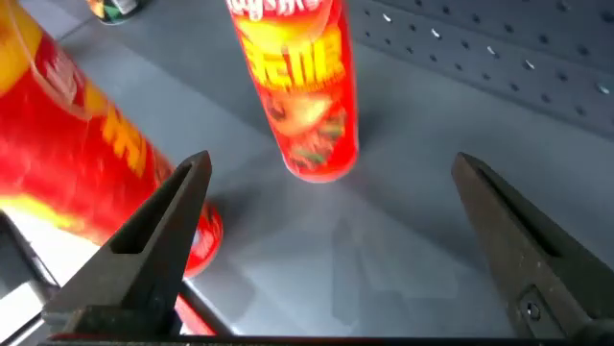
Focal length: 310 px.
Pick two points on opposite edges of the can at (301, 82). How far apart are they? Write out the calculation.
Actual size ≈ 5.8 cm
Edges: (260, 97), (353, 65)
Size in the image = sqrt((353 - 260)^2 + (97 - 65)^2) = 98 px
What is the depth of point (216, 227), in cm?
24.0
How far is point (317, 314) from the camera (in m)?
0.207
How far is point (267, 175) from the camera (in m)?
0.269
